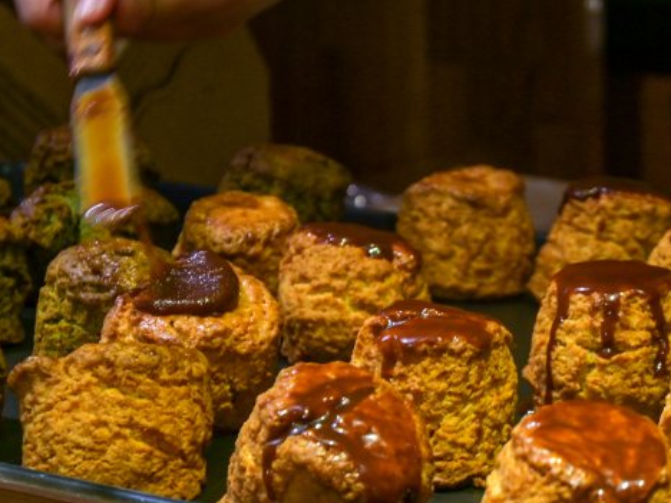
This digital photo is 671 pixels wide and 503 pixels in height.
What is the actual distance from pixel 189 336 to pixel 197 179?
7.50 ft

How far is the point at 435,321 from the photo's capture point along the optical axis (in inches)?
85.1

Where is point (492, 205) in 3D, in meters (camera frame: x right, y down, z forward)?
(0.29, -0.09, 3.11)

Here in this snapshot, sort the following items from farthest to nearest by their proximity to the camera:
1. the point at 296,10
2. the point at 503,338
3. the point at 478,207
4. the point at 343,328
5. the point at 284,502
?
the point at 296,10 > the point at 478,207 > the point at 343,328 > the point at 503,338 > the point at 284,502

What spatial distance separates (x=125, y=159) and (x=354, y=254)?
77 cm

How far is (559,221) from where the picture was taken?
3067mm

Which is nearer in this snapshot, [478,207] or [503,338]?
[503,338]

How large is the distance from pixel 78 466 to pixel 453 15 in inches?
171

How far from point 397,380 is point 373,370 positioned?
0.05m

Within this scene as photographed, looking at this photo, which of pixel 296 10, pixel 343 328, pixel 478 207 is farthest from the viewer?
pixel 296 10

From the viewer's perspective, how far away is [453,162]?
6.12 meters

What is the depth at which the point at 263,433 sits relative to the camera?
6.08ft

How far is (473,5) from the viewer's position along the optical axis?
6181mm

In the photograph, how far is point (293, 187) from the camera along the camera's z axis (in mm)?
3285

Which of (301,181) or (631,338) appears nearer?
(631,338)

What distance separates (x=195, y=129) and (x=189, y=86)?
12 cm

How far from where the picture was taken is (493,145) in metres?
6.24

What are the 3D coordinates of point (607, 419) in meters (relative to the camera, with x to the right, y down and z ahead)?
(0.28, 0.17, 1.67)

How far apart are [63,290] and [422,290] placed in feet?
1.90

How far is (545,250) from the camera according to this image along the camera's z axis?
306cm

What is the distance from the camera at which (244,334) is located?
93.7 inches

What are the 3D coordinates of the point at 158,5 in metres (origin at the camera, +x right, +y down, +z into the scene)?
(-0.24, -0.33, 2.25)

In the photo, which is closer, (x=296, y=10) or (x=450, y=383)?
(x=450, y=383)
